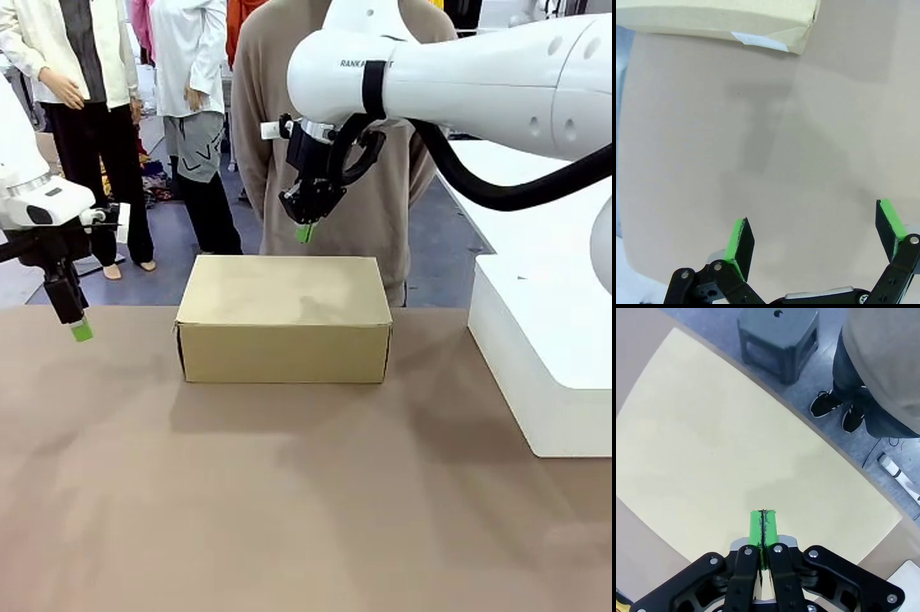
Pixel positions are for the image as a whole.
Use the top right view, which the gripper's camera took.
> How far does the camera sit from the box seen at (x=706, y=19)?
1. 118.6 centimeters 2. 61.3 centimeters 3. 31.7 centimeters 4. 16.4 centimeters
4
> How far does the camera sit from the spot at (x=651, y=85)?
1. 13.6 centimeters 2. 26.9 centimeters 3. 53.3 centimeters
2
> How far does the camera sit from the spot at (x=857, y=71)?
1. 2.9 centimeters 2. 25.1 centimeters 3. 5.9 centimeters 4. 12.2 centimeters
2
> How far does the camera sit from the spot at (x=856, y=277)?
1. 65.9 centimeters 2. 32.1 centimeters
2
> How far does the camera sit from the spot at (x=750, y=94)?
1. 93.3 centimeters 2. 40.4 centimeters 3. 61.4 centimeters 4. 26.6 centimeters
4
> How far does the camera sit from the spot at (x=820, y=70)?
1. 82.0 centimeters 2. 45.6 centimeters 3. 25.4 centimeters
3
